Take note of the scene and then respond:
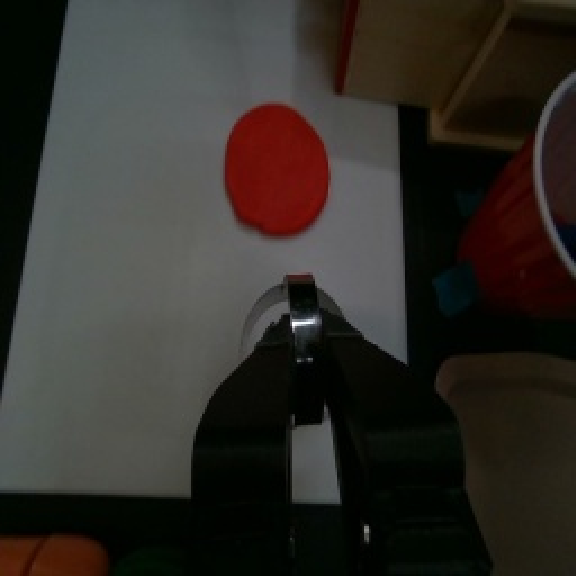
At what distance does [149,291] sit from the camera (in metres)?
0.25

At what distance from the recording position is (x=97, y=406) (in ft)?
0.77

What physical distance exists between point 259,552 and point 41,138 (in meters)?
0.30

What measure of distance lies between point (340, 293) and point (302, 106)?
120 mm

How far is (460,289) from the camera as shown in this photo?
0.844 feet

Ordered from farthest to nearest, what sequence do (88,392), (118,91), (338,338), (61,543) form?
1. (118,91)
2. (88,392)
3. (61,543)
4. (338,338)

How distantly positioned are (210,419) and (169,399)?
17.7 cm

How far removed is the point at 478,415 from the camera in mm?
247

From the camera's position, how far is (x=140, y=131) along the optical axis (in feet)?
0.91

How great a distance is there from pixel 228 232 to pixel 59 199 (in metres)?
0.13

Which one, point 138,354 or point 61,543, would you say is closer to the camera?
point 61,543

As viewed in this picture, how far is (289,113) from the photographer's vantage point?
0.27 metres

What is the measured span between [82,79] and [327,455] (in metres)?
0.29

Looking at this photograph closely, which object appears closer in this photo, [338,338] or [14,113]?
[338,338]

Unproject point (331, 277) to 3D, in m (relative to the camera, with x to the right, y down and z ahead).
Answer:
(0.033, -0.006, 0.261)

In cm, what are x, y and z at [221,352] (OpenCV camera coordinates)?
(-4.6, 3.4, 24.6)

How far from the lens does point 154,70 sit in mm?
287

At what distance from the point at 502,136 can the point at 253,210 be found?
20.8cm

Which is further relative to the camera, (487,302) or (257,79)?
(257,79)

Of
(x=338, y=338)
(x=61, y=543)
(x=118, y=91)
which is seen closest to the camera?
(x=338, y=338)

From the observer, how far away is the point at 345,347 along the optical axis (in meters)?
0.11

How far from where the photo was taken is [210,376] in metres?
0.24

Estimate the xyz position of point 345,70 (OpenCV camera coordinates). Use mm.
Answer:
(44, -125, 268)
